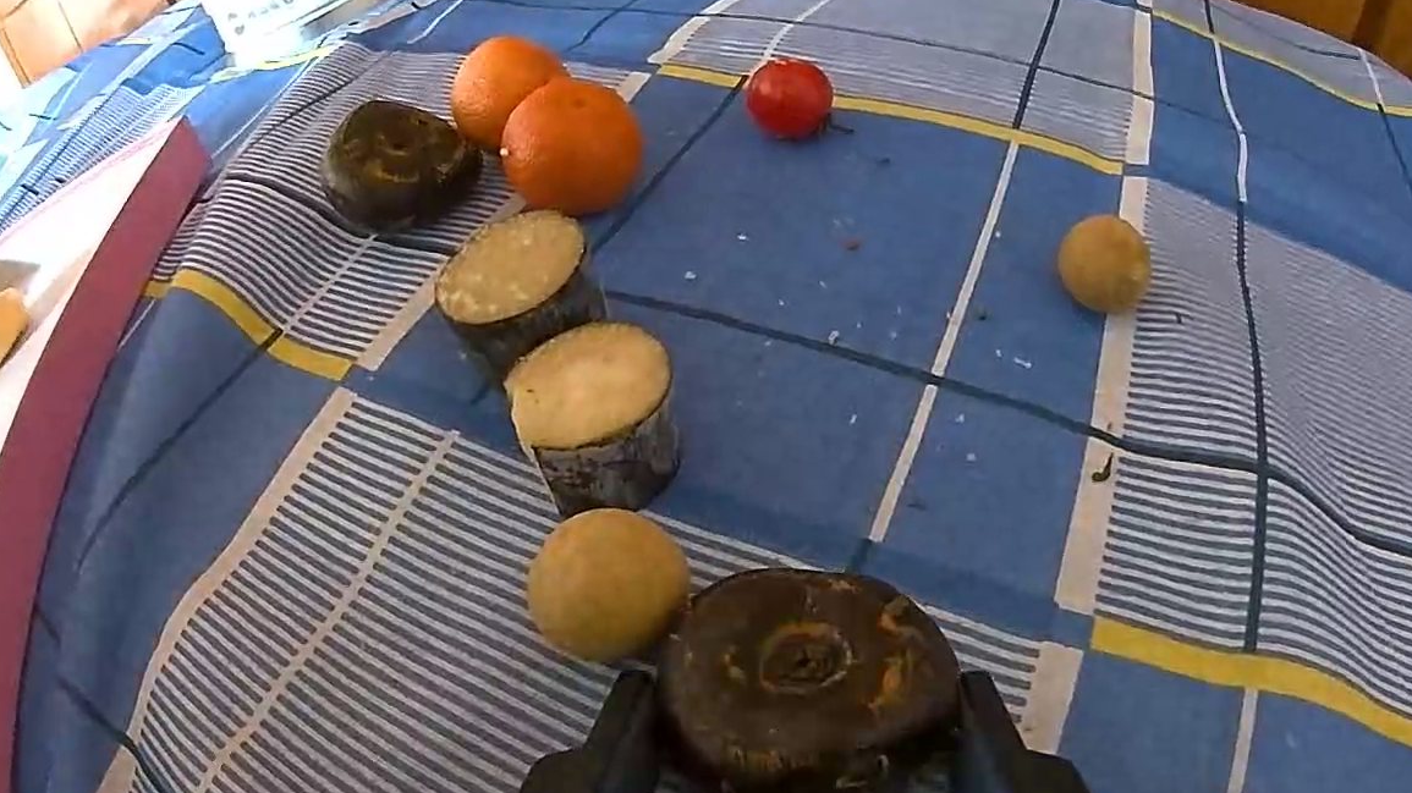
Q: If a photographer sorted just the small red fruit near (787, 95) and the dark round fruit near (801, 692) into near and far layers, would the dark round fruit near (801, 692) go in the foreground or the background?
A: the foreground
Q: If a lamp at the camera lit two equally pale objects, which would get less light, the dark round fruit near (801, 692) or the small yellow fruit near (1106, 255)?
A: the small yellow fruit
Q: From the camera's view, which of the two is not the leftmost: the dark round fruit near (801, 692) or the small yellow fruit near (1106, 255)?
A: the small yellow fruit
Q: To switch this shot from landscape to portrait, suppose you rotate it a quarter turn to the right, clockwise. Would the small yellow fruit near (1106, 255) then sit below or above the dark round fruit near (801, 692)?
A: below
